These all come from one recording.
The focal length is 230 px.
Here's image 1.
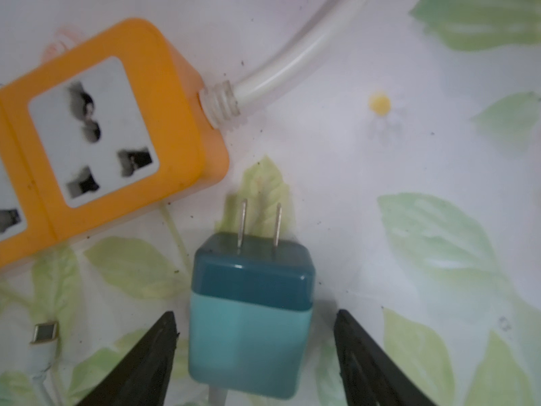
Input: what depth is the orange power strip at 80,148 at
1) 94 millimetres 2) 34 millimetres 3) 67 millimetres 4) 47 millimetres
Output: 3
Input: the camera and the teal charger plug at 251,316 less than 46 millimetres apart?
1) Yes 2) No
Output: 2
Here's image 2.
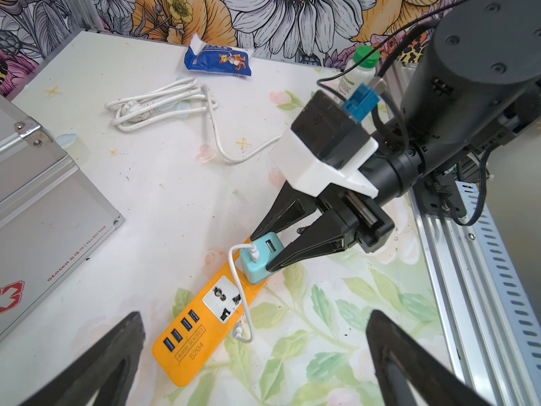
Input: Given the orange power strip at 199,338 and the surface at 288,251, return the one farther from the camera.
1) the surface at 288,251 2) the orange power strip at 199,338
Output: 2
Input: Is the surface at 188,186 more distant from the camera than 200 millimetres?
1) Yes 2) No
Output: 1
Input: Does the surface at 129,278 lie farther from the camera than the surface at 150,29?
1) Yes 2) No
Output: 2
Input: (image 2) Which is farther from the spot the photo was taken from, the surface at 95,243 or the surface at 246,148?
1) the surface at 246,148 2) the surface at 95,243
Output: 1
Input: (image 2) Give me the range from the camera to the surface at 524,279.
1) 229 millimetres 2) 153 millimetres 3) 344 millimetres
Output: 3
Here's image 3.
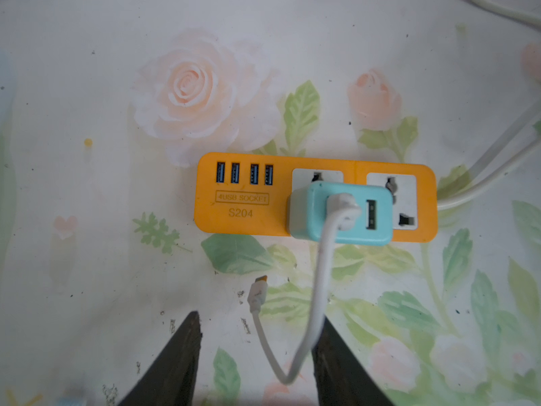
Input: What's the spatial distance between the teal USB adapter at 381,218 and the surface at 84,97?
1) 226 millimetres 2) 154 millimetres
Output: 1
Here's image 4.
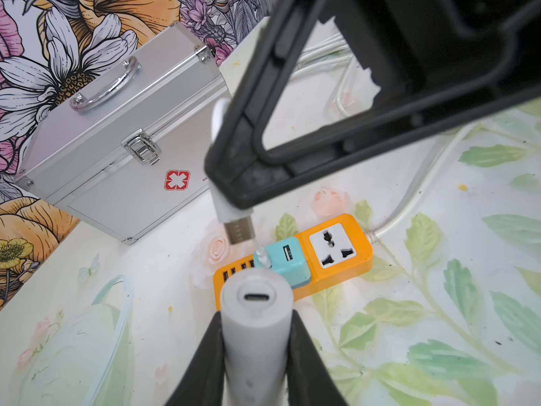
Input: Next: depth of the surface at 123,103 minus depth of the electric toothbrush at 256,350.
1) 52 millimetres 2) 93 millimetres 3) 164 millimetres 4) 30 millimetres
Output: 3
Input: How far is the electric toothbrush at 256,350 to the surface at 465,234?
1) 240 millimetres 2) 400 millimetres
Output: 1
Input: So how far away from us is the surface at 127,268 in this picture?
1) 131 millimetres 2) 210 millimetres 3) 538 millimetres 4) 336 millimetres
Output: 4
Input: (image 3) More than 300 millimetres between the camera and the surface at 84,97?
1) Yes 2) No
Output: 2
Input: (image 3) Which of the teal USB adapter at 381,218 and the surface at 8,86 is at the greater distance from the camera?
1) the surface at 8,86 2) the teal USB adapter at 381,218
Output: 1
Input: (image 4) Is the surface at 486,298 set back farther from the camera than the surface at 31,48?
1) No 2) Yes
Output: 1
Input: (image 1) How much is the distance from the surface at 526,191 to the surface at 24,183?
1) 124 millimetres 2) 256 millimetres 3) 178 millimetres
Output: 3
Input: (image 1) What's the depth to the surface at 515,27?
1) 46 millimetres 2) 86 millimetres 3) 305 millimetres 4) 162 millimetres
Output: 2
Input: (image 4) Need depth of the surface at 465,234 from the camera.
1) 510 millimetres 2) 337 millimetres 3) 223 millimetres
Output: 3
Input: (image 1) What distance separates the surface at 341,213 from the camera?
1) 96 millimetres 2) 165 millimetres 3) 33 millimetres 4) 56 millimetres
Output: 1
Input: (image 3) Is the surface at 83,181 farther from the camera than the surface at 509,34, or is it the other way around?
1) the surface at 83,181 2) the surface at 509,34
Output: 2
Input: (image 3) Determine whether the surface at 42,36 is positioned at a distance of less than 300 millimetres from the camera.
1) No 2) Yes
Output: 2
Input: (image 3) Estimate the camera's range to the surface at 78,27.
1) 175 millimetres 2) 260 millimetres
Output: 1
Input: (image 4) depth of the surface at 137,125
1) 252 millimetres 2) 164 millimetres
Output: 1
